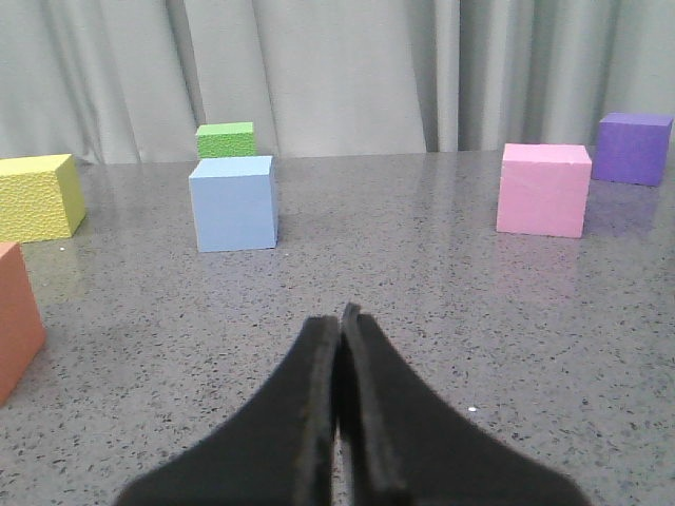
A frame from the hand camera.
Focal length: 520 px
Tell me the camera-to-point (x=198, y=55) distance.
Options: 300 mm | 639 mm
639 mm
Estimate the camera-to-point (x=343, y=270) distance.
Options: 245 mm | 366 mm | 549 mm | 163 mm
366 mm
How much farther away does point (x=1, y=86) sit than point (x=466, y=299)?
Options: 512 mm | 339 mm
339 mm
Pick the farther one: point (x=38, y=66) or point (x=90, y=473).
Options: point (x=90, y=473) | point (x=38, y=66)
point (x=38, y=66)
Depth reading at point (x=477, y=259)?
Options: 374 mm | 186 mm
374 mm
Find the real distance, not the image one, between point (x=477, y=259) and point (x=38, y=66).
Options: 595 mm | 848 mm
595 mm
